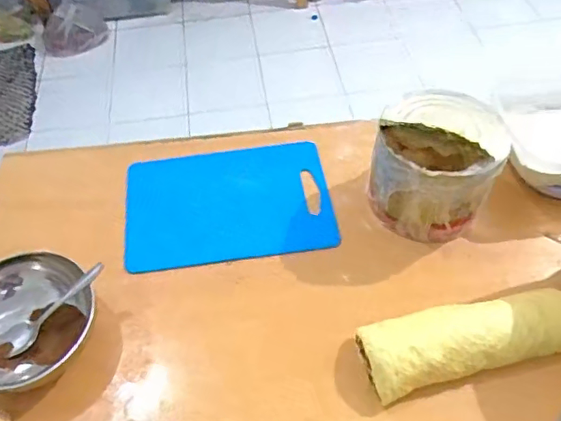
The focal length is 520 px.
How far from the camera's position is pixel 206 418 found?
0.598 metres

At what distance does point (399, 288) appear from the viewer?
0.652 m

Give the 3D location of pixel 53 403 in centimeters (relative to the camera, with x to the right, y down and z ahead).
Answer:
(-26.4, 22.3, 58.7)

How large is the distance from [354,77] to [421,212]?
4.631ft

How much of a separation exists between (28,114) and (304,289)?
1713mm

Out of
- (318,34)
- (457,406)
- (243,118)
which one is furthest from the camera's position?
(318,34)

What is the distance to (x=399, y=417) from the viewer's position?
57.7cm

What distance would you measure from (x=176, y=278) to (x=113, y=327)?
0.101 meters

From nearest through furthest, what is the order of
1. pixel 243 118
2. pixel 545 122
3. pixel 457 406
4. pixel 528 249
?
1. pixel 457 406
2. pixel 528 249
3. pixel 545 122
4. pixel 243 118

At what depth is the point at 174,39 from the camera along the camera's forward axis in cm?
215.2

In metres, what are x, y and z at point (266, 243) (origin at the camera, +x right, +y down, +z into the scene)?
(-0.020, 0.045, 0.713)

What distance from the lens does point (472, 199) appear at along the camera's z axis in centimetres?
64.5

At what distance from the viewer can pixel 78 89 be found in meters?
1.968

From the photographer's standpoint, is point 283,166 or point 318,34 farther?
point 318,34

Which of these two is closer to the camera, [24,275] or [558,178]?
[24,275]

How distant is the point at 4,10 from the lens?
2201 mm

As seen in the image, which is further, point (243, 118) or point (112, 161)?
point (243, 118)

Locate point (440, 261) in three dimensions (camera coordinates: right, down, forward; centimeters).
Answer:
(20.3, 6.4, 66.9)

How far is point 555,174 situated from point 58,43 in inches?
74.79

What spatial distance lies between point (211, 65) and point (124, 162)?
4.297 feet

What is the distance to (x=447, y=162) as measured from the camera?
0.698 meters

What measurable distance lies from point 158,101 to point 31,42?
675 mm

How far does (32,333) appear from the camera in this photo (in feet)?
2.015
